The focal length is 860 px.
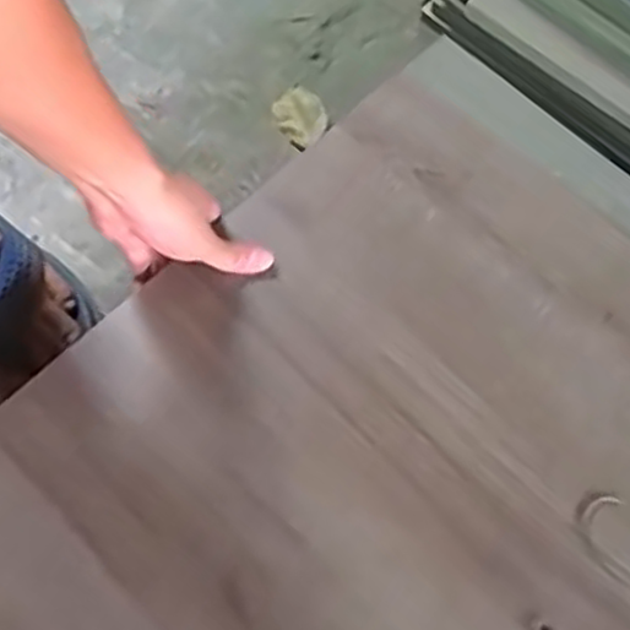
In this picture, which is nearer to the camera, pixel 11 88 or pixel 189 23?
pixel 11 88

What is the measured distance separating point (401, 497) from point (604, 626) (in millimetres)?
160

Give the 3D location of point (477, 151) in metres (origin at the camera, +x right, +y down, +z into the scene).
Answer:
(0.141, -0.142, 0.729)

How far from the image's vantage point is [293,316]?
674 millimetres

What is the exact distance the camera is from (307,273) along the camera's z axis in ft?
2.254

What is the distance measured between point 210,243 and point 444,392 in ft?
0.687

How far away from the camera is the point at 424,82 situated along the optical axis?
2.444 feet

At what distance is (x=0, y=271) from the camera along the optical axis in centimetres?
74.8

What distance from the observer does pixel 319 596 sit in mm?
606

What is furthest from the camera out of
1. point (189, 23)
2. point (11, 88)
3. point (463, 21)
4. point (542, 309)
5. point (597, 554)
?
point (189, 23)

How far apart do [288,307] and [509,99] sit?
0.287m

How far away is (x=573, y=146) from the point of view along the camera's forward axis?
2.459ft

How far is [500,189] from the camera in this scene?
28.43 inches

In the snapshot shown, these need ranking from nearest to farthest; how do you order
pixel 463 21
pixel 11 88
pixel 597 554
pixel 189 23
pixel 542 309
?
1. pixel 11 88
2. pixel 597 554
3. pixel 542 309
4. pixel 463 21
5. pixel 189 23

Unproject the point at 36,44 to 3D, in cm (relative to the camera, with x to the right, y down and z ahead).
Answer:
(-13.5, -13.1, 40.7)

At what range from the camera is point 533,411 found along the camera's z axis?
2.143ft

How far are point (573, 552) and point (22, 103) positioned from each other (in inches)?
18.44

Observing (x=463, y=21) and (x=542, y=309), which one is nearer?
(x=542, y=309)

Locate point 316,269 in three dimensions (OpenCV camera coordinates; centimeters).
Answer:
(0.2, -3.8, 69.0)

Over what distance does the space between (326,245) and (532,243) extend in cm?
17.2

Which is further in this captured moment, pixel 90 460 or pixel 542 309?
pixel 542 309

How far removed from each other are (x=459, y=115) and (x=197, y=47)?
1.175ft

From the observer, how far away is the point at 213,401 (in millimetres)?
649
